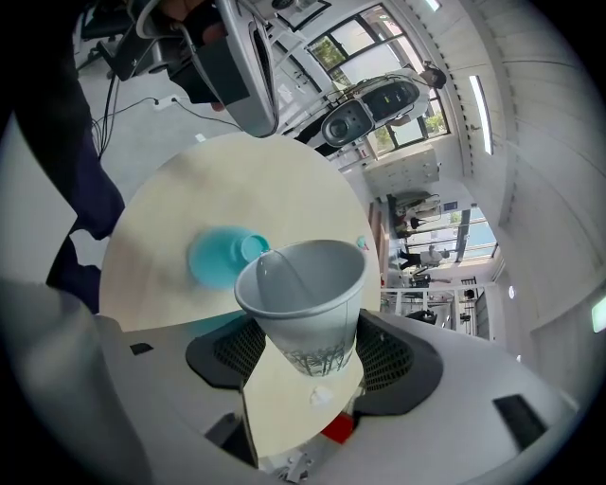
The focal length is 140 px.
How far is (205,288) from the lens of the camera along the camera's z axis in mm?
173

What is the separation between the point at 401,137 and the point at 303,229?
4.394 metres

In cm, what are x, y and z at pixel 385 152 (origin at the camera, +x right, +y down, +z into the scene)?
(214.4, -250.1, 333.2)

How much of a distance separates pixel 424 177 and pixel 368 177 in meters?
1.433

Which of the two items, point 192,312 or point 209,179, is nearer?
point 192,312

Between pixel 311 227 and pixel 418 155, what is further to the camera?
pixel 418 155

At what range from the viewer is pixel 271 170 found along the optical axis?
0.298 metres

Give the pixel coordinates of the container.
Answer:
(217, 258)

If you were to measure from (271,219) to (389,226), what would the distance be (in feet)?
13.666

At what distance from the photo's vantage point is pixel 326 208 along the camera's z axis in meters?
0.441

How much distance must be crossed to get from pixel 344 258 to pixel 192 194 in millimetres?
228

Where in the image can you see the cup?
(304, 304)

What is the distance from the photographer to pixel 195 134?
2.625ft

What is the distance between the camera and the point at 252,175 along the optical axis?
0.260 metres

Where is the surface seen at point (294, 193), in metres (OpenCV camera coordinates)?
(-0.037, -0.119, 0.343)

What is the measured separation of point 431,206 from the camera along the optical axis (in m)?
3.284

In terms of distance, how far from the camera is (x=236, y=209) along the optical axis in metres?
0.228

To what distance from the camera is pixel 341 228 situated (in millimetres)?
497

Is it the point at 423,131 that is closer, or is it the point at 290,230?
the point at 290,230
